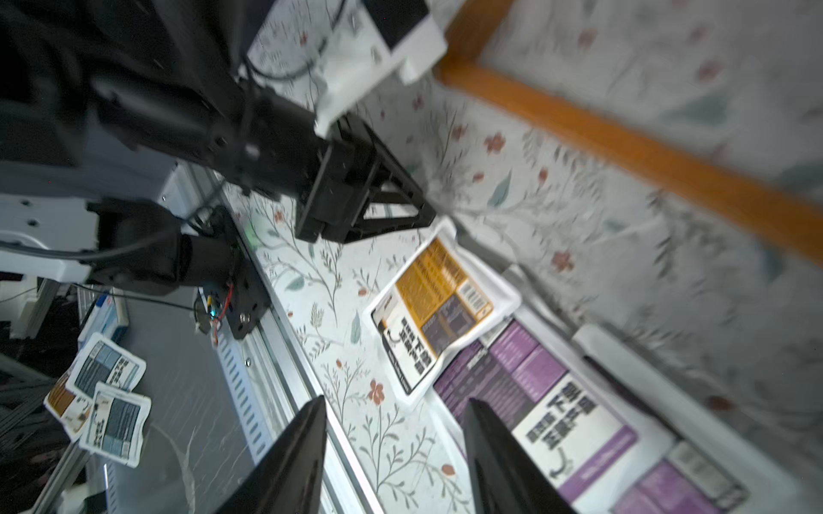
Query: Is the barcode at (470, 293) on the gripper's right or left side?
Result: right
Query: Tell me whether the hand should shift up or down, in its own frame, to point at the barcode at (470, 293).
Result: down
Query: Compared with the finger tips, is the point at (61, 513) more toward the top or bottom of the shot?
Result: bottom
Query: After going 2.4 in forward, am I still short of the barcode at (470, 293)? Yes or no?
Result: yes
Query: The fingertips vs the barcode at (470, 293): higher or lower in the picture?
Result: lower
